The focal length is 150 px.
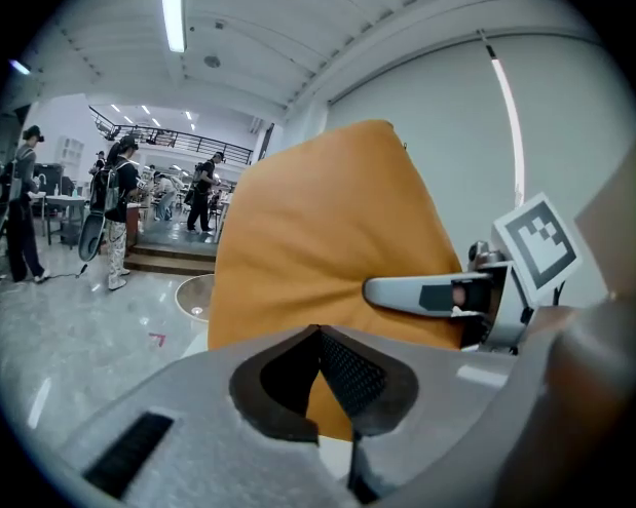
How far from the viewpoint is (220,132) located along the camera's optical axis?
16.129 ft

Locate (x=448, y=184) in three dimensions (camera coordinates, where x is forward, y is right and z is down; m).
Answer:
(0.553, 0.604, -0.322)

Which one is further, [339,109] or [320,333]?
[339,109]

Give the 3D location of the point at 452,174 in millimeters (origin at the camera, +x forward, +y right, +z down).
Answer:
(533, 623, -364)

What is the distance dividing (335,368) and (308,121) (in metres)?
2.110

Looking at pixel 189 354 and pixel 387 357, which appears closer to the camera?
pixel 387 357

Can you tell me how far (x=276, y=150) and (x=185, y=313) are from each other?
8.896 feet

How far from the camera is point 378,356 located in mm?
63

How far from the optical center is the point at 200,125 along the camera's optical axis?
4.346 meters

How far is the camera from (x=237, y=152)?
5673 millimetres

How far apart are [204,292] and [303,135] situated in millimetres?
1814

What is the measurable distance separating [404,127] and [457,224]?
2.303 ft

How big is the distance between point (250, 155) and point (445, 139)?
25.084ft

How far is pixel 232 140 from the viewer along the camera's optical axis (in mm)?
5317

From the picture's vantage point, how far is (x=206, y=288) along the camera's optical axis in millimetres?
986

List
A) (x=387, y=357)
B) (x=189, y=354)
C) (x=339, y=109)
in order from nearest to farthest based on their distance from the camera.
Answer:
1. (x=387, y=357)
2. (x=189, y=354)
3. (x=339, y=109)

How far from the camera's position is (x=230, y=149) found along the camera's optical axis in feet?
17.954

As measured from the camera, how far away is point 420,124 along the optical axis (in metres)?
0.640

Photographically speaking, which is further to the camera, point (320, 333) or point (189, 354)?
point (189, 354)

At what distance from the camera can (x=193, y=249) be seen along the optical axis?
2.057 metres

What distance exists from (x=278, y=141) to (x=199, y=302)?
9.095 ft

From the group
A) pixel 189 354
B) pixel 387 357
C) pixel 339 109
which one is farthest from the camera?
pixel 339 109

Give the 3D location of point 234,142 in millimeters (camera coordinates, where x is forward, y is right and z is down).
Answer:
(5403, -3646, -4870)
